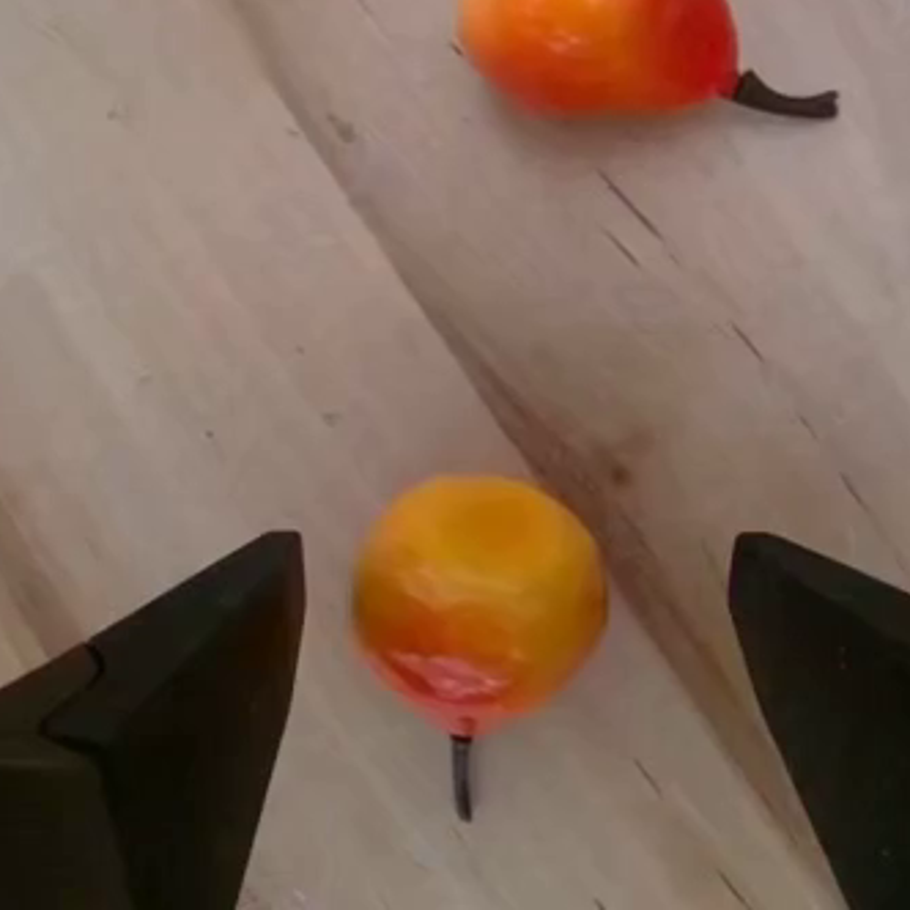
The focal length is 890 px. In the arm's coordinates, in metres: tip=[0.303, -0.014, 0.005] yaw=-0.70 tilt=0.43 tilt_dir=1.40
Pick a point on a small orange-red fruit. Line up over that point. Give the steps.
Small orange-red fruit: at (481, 601)
Going straight down, the gripper lands at: (525, 579)
Error right in the image ≈ -0.004 m
Error up in the image ≈ 0.000 m
Image right, in the arm's axes = (cos(yaw), sin(yaw)) = (cos(-0.70), sin(-0.70)) = (0.765, -0.644)
Image up, in the arm's axes = (-sin(yaw), cos(yaw)) = (0.644, 0.765)
Move = error right * image right + error up * image up = -0.004 * (0.765, -0.644) + 0.000 * (0.644, 0.765) = (-0.003, 0.003) m
Goal = tip + move = (0.303, -0.014) + (-0.003, 0.003) = (0.300, -0.011) m
Length of the move = sqrt((-0.003)^2 + 0.003^2) = 0.004 m
Lined up before the move (within 0.02 m)? 0.004 < 0.02, so yes
